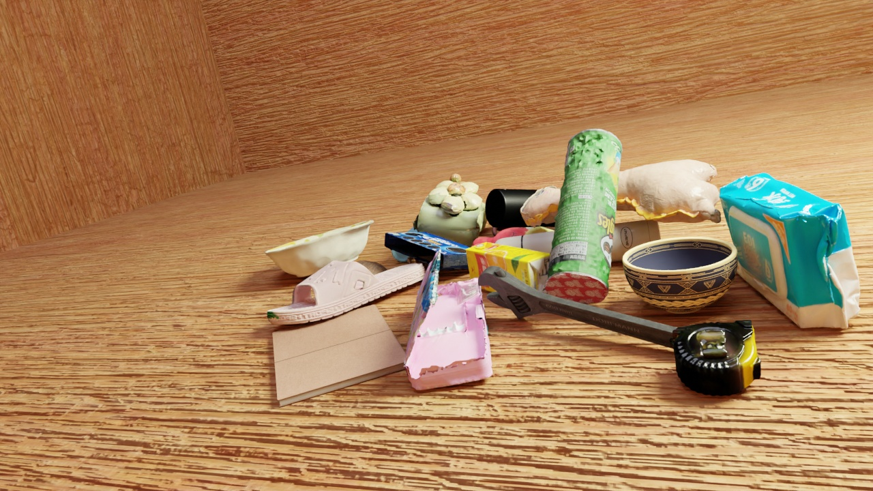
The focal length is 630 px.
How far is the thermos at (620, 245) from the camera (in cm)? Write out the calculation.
Opposite edges: (496, 242), (658, 224)
Real span parallel to the image plane: about 22.6 cm
Apparent span = sqrt((658 - 496)^2 + (242 - 224)^2) = 163 px
Depth = focal length * real span / apparent span = 630 * 22.6 / 163 = 87.3 cm
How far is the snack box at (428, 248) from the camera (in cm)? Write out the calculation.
Opposite edges: (384, 235), (467, 261)
Real span parallel to the image plane: about 13.4 cm
Apparent span = sqrt((467 - 384)^2 + (261 - 235)^2) = 87 px
Depth = focal length * real span / apparent span = 630 * 13.4 / 87 = 97.0 cm
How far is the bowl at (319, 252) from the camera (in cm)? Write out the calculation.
Opposite edges: (265, 253), (373, 221)
Real span parallel to the image plane: about 19.5 cm
Apparent span = sqrt((373 - 265)^2 + (253 - 221)^2) = 113 px
Depth = focal length * real span / apparent span = 630 * 19.5 / 113 = 108.7 cm
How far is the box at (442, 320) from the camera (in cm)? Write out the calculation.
Opposite edges: (438, 251), (458, 384)
Real span parallel to the image plane: about 14.9 cm
Apparent span = sqrt((458 - 438)^2 + (384 - 251)^2) = 134 px
Depth = focal length * real span / apparent span = 630 * 14.9 / 134 = 70.1 cm
